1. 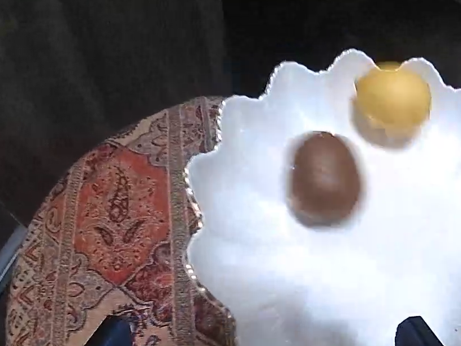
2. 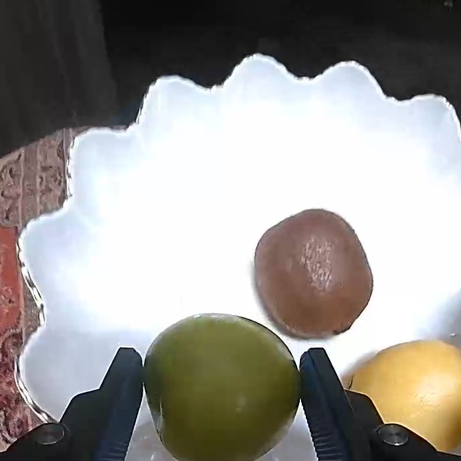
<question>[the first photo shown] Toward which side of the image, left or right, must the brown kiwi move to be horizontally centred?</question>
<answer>left</answer>
